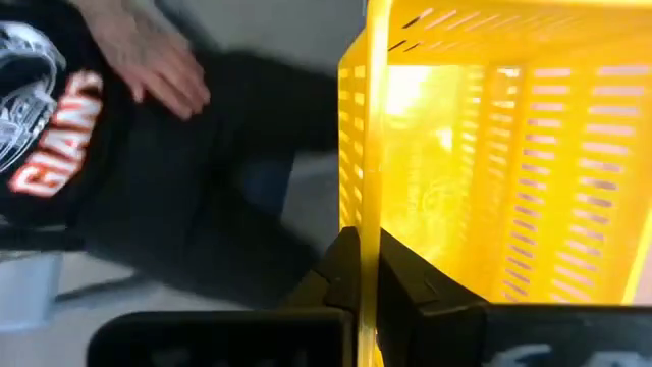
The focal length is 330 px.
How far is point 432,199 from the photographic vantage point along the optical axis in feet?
0.686

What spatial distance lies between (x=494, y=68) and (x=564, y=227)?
9.9cm

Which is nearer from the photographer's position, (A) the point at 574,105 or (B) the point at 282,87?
(A) the point at 574,105

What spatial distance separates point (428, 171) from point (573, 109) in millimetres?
80

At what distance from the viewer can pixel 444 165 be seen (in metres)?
0.207

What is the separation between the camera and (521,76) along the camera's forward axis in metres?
0.191

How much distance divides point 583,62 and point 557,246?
9.5 cm

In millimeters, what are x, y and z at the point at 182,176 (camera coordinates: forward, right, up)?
(428, -196, 8)

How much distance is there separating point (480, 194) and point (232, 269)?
34.7 cm

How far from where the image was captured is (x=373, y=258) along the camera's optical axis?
84mm

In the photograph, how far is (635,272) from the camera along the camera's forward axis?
0.478 ft

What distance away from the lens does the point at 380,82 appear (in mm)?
75

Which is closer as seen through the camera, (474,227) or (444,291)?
(444,291)

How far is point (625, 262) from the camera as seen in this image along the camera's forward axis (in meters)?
0.148

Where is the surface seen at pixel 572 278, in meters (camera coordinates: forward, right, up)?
(0.170, 0.125, -0.050)

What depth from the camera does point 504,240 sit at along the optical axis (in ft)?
0.685

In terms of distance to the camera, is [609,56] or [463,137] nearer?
[609,56]

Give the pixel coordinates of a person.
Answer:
[133, 153]
